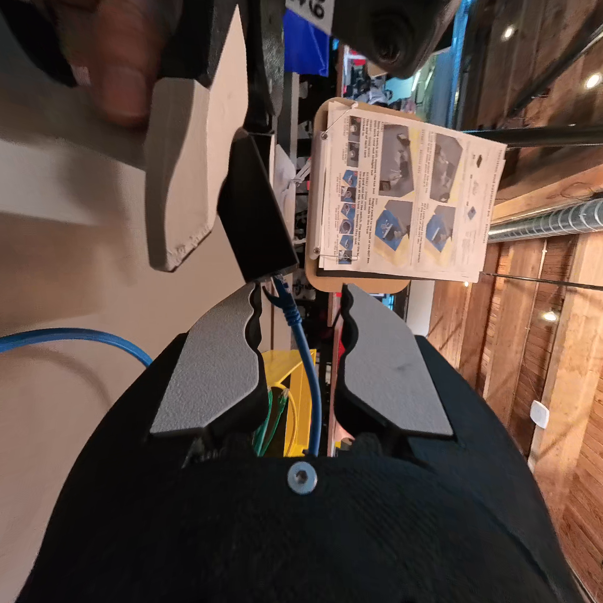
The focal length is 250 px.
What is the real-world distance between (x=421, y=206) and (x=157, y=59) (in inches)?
21.12

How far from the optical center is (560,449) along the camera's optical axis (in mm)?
2873

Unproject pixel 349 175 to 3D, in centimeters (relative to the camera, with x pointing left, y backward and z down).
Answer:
(-8.8, -46.2, -23.1)

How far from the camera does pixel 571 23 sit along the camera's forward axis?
3.265m

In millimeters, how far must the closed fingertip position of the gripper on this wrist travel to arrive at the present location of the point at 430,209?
499

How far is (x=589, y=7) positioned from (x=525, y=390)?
4.956 meters

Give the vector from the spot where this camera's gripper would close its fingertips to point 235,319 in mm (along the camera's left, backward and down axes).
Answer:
(26, 45, 15)

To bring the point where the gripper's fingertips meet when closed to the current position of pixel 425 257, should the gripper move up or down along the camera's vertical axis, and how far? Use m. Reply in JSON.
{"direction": "up", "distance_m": 0.087}

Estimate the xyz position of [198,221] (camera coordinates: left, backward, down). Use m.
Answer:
(0.034, -0.083, -0.026)

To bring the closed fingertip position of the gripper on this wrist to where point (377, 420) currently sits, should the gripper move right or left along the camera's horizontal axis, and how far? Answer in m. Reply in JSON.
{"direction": "right", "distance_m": 0.019}

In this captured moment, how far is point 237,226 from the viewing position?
0.339ft

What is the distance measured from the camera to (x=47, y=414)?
15.5cm

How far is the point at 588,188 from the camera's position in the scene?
2.305 m

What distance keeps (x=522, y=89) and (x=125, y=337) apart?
6.618 meters

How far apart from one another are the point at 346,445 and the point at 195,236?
101.34 inches

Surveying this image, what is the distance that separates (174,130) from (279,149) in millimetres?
505

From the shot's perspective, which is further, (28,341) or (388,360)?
(28,341)

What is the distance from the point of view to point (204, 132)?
7.6cm

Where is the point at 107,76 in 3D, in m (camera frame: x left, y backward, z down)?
(0.057, -0.074, -0.066)

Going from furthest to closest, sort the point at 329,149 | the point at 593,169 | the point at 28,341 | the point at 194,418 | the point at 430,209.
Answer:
1. the point at 593,169
2. the point at 430,209
3. the point at 329,149
4. the point at 28,341
5. the point at 194,418

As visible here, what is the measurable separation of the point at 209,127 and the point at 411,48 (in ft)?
0.378

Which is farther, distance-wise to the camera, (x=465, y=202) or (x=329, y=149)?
(x=465, y=202)

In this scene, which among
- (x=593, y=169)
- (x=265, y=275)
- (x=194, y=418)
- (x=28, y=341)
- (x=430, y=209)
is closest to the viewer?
(x=194, y=418)

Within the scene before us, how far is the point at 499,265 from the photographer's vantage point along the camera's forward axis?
4.758m

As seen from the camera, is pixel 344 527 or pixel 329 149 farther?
pixel 329 149

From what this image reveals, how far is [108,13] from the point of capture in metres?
0.073

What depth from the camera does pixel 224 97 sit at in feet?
0.279
